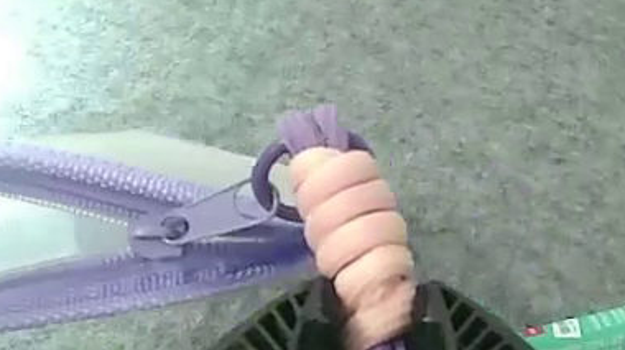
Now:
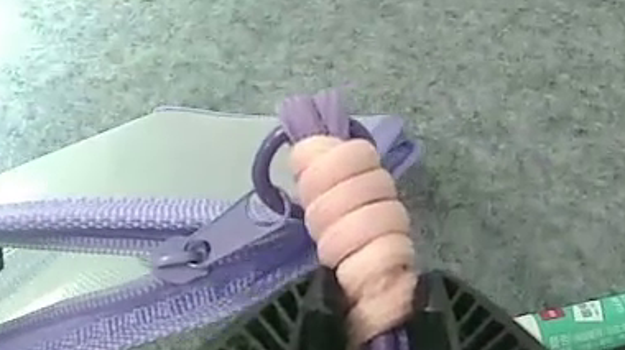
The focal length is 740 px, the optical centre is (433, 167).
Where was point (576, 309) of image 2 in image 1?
[555, 327]
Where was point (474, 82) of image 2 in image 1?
[458, 115]
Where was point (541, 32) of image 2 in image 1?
[522, 67]
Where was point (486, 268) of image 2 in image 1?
[469, 289]
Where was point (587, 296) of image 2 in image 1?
[566, 315]
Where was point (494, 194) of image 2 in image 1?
[477, 220]
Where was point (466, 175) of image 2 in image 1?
[450, 201]
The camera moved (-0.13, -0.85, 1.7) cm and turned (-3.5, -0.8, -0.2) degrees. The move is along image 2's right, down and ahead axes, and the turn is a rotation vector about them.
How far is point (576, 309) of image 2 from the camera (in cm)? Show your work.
Match in image 1: (555, 327)
Lens distortion: small
Without the rotation = (555, 327) rotated by (3.5, 0.8, 0.2) degrees = (564, 281)
Disparity in y = 281 - 309 = -28 px
Pixels from centre = 281 - 167 = 114 px
Depth = (focal length * move down - pixels from centre * move ahead) / disparity = (740 * (-0.85) - 114 * 1.7) / (-28) = (-629 - 193.8) / (-28) = -822.8 / (-28) = 29.4 cm
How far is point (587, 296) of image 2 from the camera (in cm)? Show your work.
Match in image 1: (566, 315)
Lens distortion: small
Without the rotation = (566, 315) rotated by (3.5, 0.8, 0.2) degrees = (575, 269)
Disparity in y = 269 - 296 = -27 px
Pixels from centre = 269 - 167 = 102 px
Depth = (focal length * move down - pixels from centre * move ahead) / disparity = (740 * (-0.85) - 102 * 1.7) / (-27) = (-629 - 173.4) / (-27) = -802.4 / (-27) = 29.7 cm
